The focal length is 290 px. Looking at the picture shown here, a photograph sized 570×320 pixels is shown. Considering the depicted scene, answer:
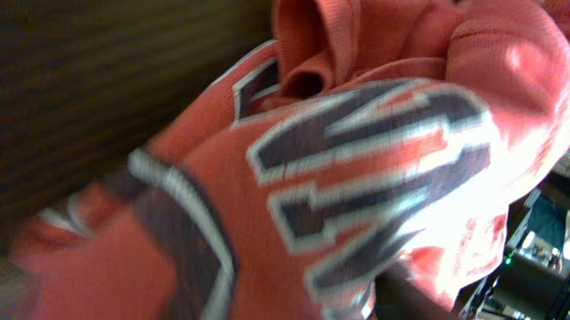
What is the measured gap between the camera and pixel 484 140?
2.93 inches

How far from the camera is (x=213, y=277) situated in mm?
65

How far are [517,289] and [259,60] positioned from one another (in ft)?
1.32

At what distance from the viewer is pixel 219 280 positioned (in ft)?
0.21

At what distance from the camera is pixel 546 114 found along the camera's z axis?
8.0 cm

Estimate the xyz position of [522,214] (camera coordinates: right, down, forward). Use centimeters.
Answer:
(31.0, 7.2, 37.6)

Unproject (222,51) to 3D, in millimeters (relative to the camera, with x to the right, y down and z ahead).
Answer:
(-18, -31, 81)

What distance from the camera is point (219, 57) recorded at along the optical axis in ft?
0.27

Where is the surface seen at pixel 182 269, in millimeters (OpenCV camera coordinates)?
(-24, 25, 66)

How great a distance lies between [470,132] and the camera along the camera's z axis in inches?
2.84

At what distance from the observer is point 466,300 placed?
325 mm

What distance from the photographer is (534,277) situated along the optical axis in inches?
12.69

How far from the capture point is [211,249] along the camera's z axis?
66 mm
